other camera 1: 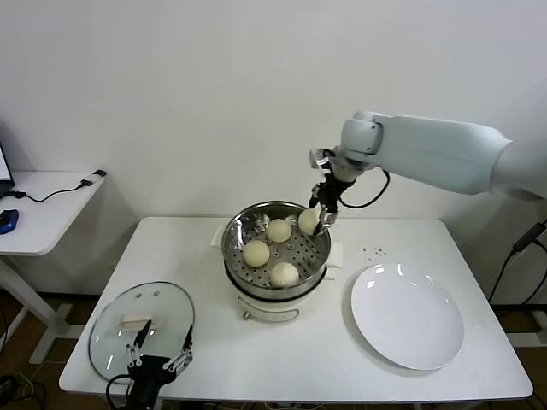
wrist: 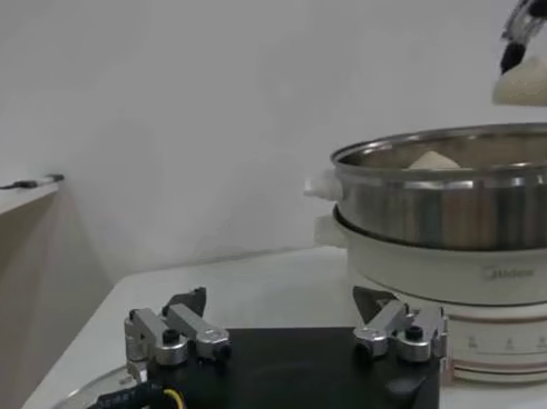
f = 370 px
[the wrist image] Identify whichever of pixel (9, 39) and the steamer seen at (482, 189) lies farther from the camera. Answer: Pixel (9, 39)
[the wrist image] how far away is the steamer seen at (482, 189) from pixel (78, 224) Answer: 70.2 cm
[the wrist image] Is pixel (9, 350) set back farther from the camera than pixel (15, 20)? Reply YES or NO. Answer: YES
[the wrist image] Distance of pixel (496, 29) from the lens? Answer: 66.2 cm
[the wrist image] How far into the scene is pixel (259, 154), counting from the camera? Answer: 70.1 cm
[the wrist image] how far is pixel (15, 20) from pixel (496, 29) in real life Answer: 85.2 cm
